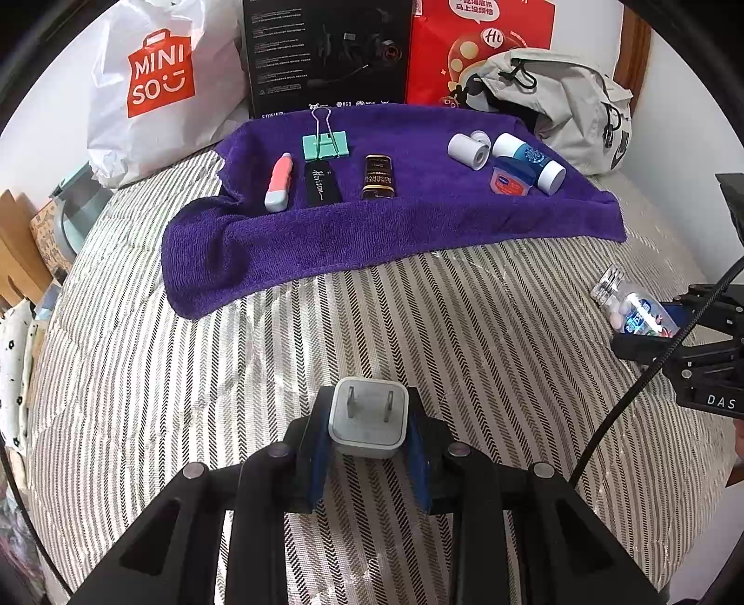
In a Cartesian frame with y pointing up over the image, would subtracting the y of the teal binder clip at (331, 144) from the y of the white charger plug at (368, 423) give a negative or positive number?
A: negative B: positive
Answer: A: negative
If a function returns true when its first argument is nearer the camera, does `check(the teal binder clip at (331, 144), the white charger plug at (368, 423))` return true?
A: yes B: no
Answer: B: no
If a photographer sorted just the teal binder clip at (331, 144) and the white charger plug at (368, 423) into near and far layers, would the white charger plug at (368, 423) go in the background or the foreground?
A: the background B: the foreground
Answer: B: the foreground
